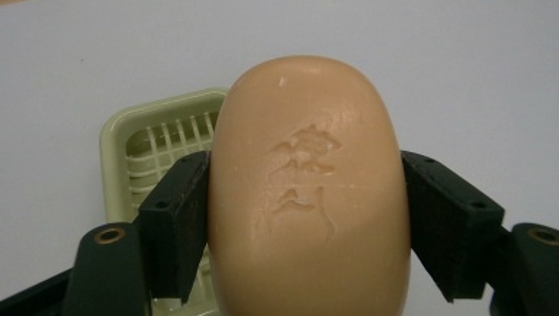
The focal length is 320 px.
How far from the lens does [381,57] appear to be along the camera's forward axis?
0.840ft

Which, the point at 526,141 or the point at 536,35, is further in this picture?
the point at 536,35

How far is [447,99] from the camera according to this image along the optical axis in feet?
0.786

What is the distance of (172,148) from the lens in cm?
18.6

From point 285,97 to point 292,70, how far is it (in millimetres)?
10

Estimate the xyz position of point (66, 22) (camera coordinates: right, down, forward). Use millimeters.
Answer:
(-175, -111, 250)

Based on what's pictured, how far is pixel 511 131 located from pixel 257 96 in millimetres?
224

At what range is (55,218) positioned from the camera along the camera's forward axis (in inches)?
6.93

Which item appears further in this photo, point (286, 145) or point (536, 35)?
point (536, 35)

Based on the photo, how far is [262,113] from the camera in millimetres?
84

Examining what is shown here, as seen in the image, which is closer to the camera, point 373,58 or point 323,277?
point 323,277

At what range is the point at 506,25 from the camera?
28.7 centimetres

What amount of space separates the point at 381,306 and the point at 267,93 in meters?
0.060

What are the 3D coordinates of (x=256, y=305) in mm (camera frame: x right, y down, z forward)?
(-5, 34, 73)

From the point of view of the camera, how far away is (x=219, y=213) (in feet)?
0.265

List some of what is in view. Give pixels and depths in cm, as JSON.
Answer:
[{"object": "green soap dish", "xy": [147, 139], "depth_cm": 18.7}, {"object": "tan soap bar", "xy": [309, 199], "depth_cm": 7.5}]

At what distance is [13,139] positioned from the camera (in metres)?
0.197
